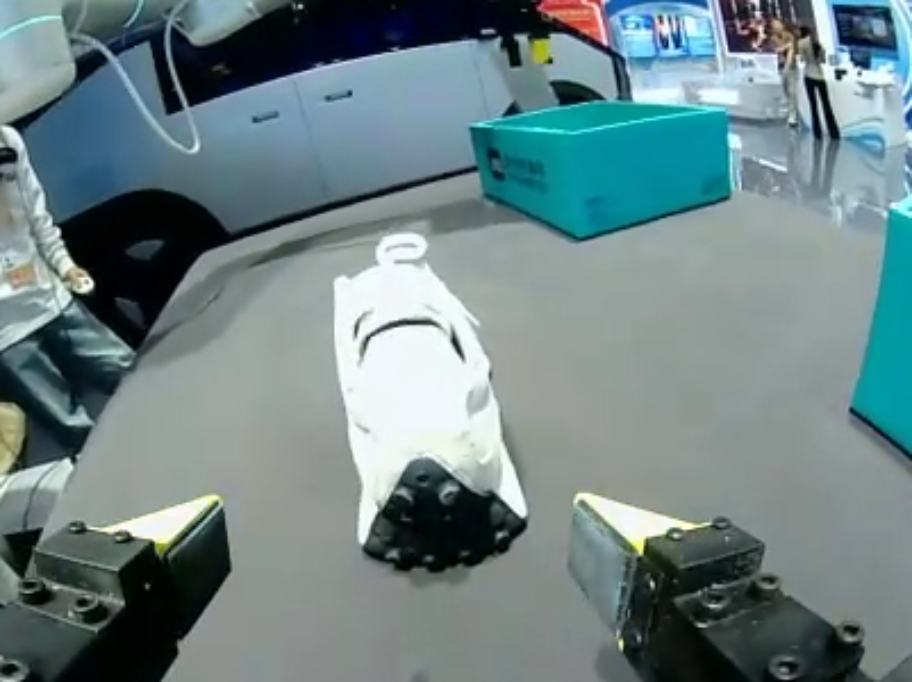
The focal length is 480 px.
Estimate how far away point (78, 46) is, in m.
0.445
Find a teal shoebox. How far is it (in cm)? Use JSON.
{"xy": [599, 167], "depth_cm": 53.8}
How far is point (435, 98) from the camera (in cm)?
257.5
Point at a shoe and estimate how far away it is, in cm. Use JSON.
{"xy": [442, 501], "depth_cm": 19.6}
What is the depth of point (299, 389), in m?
0.427
